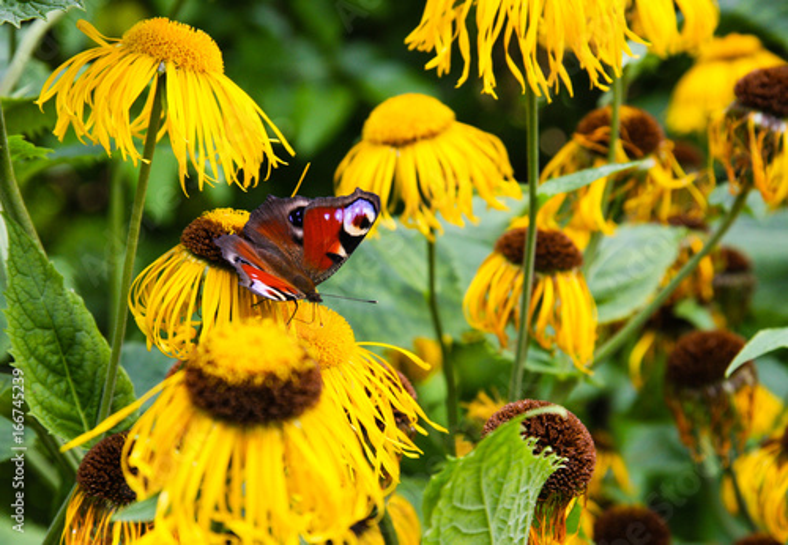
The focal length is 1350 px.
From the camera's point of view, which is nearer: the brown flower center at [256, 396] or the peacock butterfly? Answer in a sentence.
Weighing the brown flower center at [256, 396] against the peacock butterfly for camera distance, the nearer is the brown flower center.
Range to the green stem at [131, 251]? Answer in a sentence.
From where the picture was taken, the green stem at [131, 251] is about 0.358 metres away.
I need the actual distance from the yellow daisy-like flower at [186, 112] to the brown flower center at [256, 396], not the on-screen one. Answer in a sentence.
As the crow flies, the yellow daisy-like flower at [186, 112] to the brown flower center at [256, 396] is 0.094 metres.
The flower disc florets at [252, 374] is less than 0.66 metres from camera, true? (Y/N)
Y
